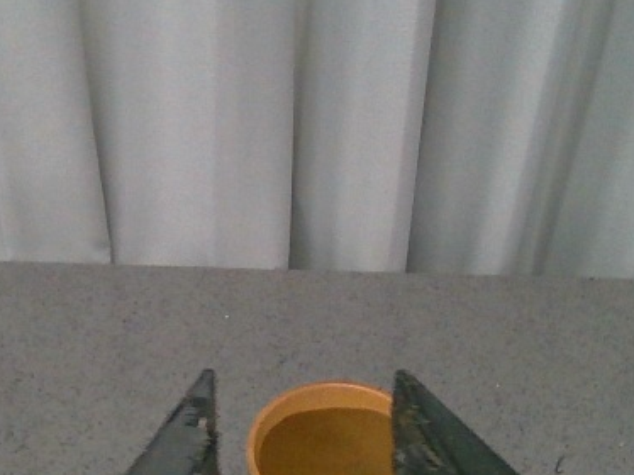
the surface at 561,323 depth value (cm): 59.4
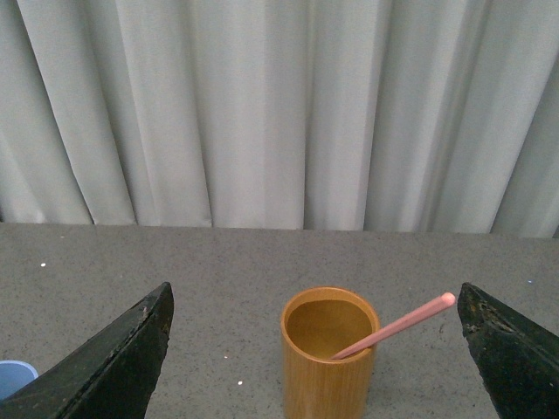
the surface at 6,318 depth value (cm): 46.0
